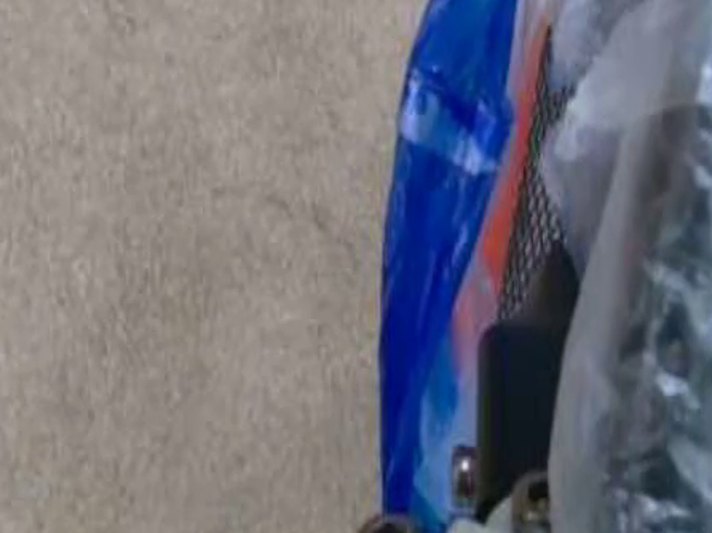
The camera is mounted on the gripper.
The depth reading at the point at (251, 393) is 374 mm.
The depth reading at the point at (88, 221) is 368 mm.
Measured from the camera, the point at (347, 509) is 379 mm away.
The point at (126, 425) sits 363 mm from the camera.
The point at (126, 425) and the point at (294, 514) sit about 79 mm from each other.
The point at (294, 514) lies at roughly 374 mm from the camera.
